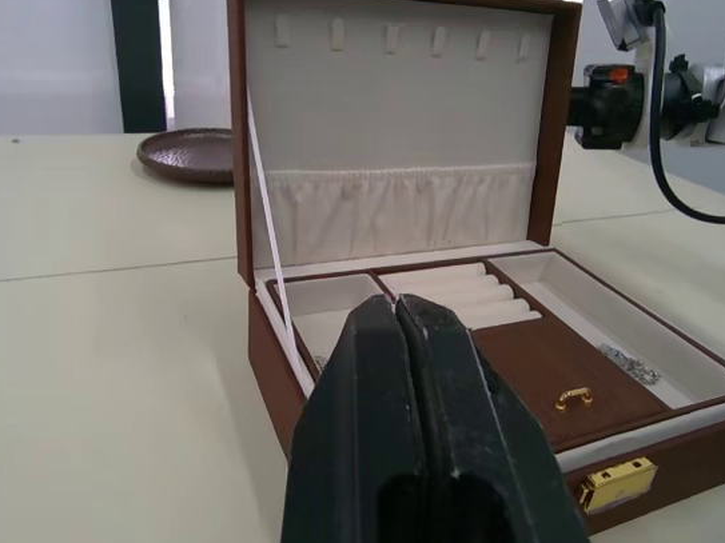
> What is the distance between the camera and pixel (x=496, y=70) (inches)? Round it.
14 in from the camera.
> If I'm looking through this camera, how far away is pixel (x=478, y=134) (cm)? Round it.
Close to 37 cm.
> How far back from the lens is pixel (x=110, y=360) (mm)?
It's 326 mm away.
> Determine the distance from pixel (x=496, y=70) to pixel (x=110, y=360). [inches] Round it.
Around 13 in, point to point.
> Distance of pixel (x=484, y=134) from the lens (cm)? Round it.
The depth is 37 cm.
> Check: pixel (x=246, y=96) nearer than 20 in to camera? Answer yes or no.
yes
